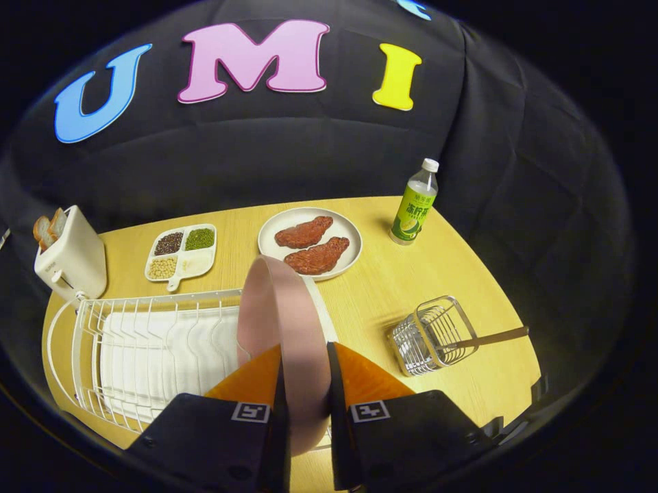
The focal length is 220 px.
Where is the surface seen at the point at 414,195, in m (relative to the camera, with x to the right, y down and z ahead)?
(0.161, -0.110, 0.391)

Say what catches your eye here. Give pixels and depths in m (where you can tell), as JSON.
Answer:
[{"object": "white wire dish rack", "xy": [141, 356]}, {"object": "round pink plate", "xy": [285, 329]}, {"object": "pale wood desk", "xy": [388, 287], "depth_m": 0.390}]

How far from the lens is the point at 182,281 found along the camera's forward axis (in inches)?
13.59

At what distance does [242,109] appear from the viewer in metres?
0.38

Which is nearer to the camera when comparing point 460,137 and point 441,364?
point 441,364

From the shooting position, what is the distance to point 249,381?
0.08 metres

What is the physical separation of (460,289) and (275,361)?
1.395ft

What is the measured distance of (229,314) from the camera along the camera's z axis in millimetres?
306

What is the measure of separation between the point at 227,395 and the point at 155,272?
39.7cm

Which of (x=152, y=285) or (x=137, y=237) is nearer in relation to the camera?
(x=152, y=285)

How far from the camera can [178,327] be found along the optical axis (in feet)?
0.89

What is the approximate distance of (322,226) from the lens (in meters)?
0.47

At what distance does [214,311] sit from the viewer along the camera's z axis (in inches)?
12.02

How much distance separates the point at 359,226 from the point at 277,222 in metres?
0.18

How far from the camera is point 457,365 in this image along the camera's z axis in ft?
0.90

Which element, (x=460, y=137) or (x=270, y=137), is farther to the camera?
(x=460, y=137)

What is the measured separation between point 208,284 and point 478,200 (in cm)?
95.9

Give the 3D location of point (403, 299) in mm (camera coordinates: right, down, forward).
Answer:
(133, 106, 372)
